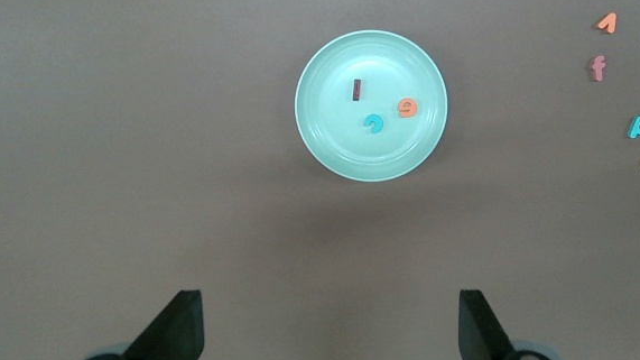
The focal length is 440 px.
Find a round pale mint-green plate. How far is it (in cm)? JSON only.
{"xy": [360, 138], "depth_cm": 58.8}
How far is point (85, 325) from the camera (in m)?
0.64
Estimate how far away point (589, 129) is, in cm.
59.5
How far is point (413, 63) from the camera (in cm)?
56.6
